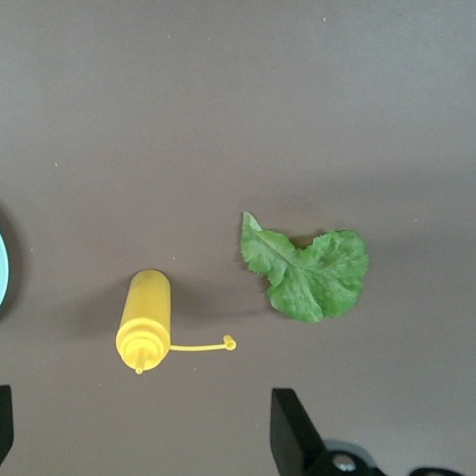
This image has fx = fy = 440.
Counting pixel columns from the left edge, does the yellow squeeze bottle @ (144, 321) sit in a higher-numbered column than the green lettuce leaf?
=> no
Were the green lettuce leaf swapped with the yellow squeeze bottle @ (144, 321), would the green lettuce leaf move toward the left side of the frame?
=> yes
